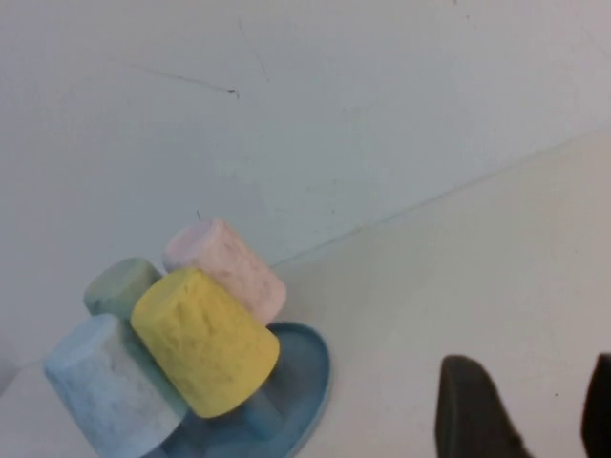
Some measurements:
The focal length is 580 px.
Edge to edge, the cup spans 2.7 inches.
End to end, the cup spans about 4.0 inches.
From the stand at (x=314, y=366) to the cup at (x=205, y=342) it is 4.8 inches.
